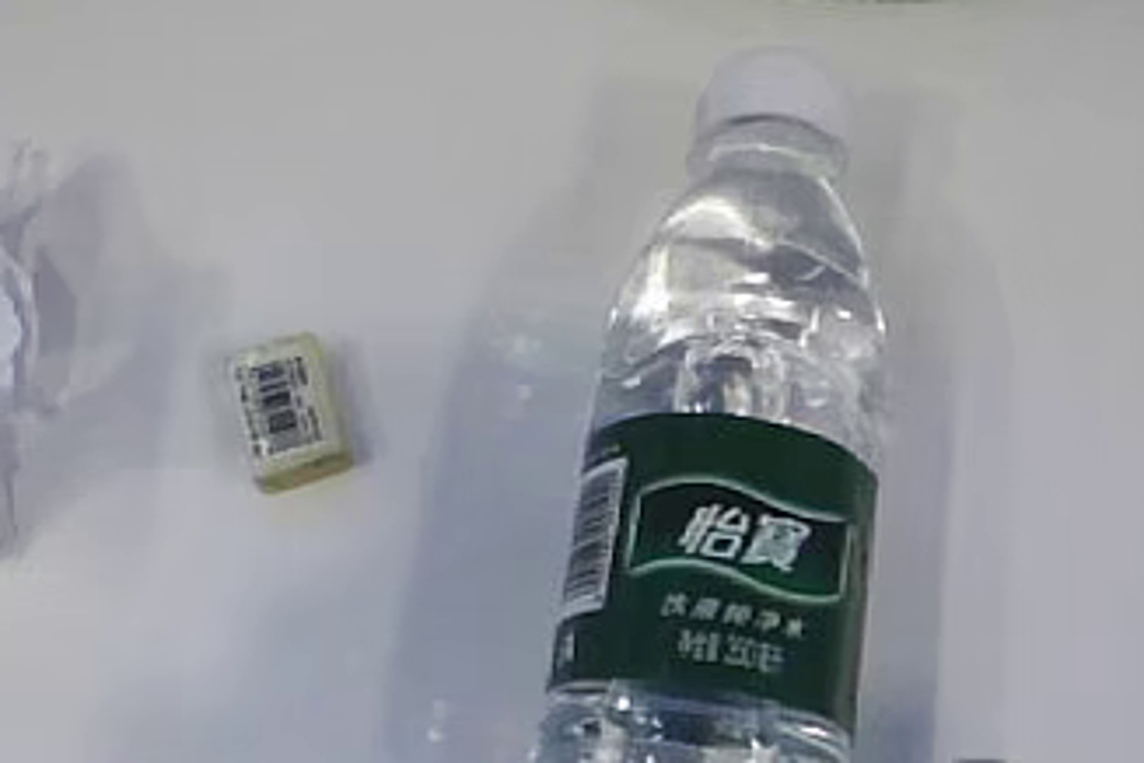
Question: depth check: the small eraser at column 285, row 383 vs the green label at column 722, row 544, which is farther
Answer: small eraser

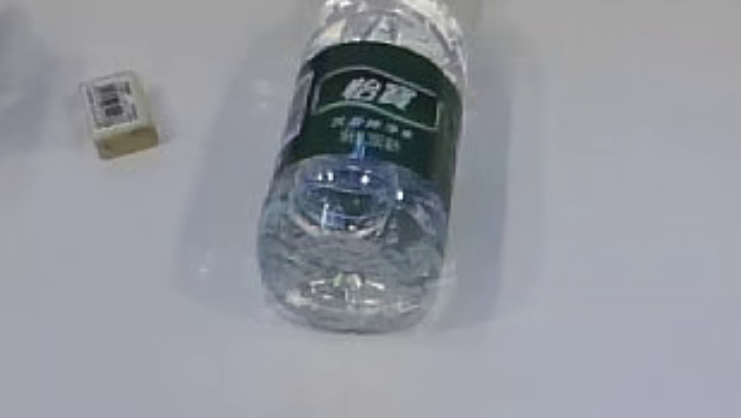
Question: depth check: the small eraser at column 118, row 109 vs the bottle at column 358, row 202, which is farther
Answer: small eraser

